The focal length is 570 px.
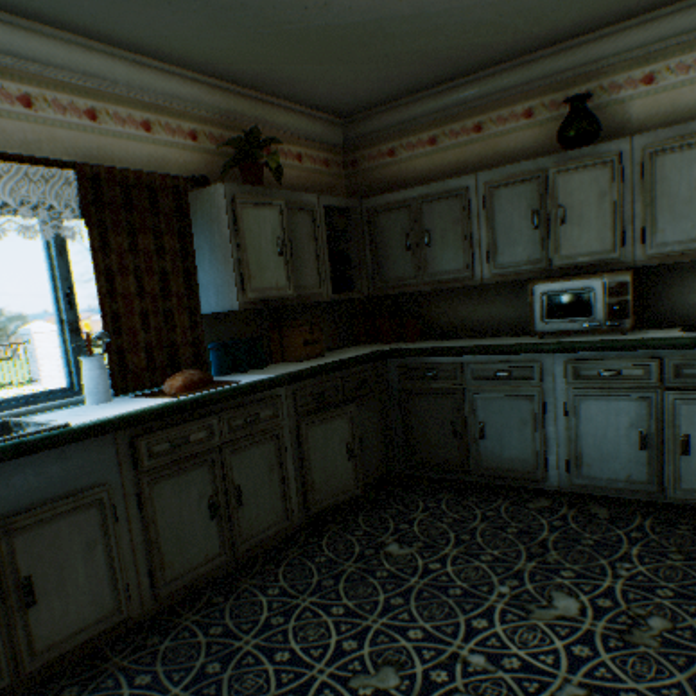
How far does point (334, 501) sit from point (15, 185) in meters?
2.82

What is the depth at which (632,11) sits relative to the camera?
409 cm

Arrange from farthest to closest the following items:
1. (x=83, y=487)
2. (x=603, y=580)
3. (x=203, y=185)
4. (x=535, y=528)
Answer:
1. (x=203, y=185)
2. (x=535, y=528)
3. (x=603, y=580)
4. (x=83, y=487)

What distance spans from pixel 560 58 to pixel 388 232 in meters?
1.72

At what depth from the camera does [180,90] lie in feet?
13.1

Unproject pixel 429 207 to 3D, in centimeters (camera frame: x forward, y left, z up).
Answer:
(483, -63, 111)

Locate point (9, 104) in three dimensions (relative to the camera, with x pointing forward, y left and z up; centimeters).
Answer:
(308, 184, 130)

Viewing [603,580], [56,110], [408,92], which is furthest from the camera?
[408,92]

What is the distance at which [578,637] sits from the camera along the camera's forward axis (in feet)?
8.23

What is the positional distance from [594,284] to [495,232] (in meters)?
0.83

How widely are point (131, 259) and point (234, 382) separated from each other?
1.00m

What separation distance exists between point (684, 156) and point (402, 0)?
198cm

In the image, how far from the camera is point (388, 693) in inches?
86.9

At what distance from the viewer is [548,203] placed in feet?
14.0

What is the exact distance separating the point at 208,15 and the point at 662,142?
9.41 feet

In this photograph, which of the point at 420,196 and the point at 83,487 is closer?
the point at 83,487

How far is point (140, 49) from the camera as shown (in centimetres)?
358

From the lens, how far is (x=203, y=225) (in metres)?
3.96

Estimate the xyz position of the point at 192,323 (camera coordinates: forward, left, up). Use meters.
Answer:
(3.93, 1.09, 0.15)

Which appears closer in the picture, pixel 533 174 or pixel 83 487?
pixel 83 487

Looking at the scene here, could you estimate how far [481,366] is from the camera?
14.5ft

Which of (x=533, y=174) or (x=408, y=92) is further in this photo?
(x=408, y=92)

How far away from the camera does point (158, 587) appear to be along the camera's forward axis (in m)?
2.85
